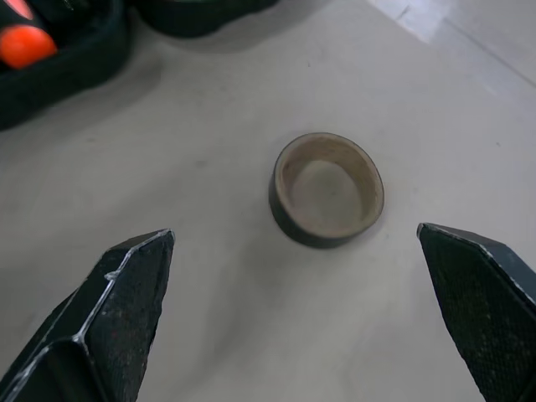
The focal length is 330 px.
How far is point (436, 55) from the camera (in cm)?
20.3
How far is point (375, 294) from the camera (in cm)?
13.9
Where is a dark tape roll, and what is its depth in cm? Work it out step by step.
Pixel: (327, 146)
Edge pixels: (292, 142), (353, 236)
Size in the image = sqrt((353 - 292)**2 + (236 - 142)**2) = 112 px
Actual size ~ 5.1 cm
Distance from the camera = focal length * actual size / size in the image = 330 * 5.1 / 112 = 15.0 cm
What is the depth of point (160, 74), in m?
0.168
